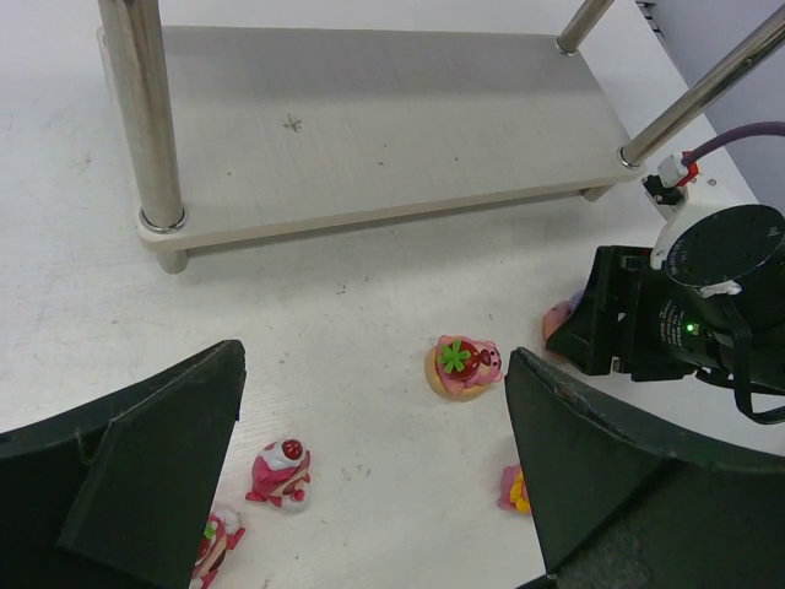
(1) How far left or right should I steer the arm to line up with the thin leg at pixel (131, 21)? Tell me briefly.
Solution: 9.9 cm left, roughly.
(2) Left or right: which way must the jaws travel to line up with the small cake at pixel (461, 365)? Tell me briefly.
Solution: Looks like right.
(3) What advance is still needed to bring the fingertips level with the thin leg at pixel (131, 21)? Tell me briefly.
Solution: Still 12.1 cm.
